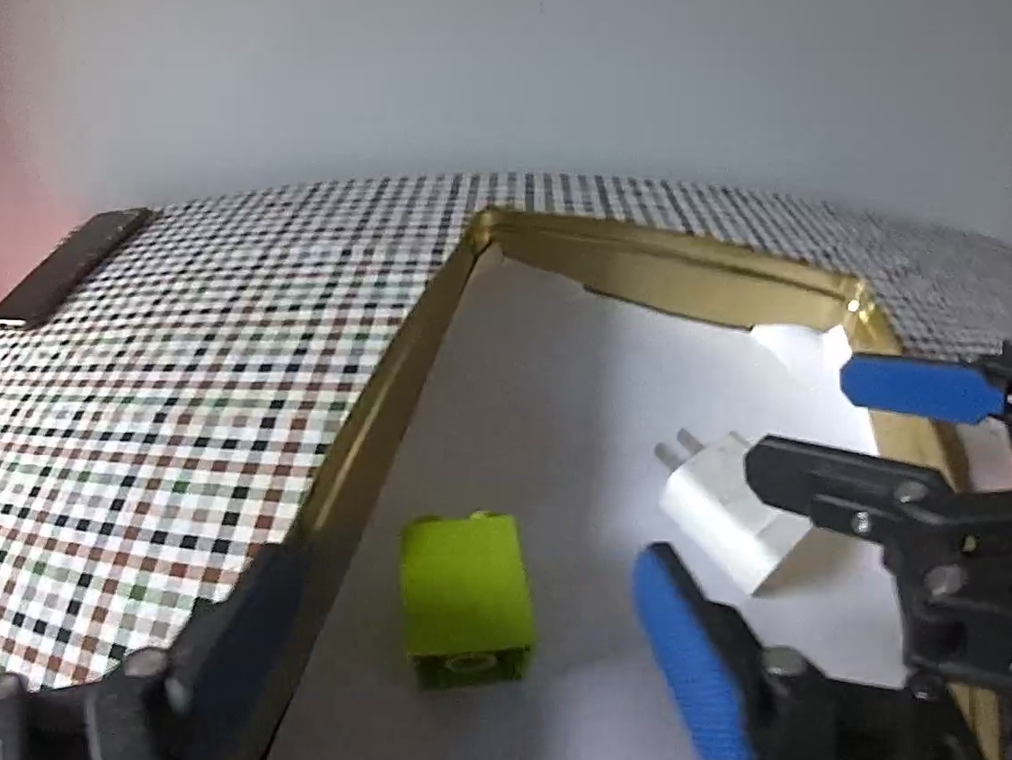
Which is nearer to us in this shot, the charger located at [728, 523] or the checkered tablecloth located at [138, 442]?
The charger, I think.

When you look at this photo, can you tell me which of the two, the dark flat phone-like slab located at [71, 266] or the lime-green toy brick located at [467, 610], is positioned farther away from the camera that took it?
The dark flat phone-like slab is more distant.

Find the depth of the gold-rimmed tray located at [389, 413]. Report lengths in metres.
About 0.176 m from the camera.

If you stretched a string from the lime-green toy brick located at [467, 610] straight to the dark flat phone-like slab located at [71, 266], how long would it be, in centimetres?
38.9 cm or so.

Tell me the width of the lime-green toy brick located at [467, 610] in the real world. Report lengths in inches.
Maybe 1.2 in.

